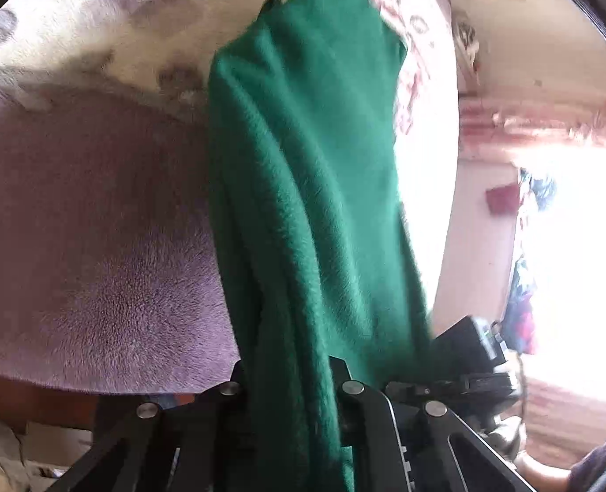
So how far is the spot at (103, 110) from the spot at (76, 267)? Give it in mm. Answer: About 137mm
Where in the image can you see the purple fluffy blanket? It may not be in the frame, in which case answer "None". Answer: (65, 230)
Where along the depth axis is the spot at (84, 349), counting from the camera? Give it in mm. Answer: About 152mm
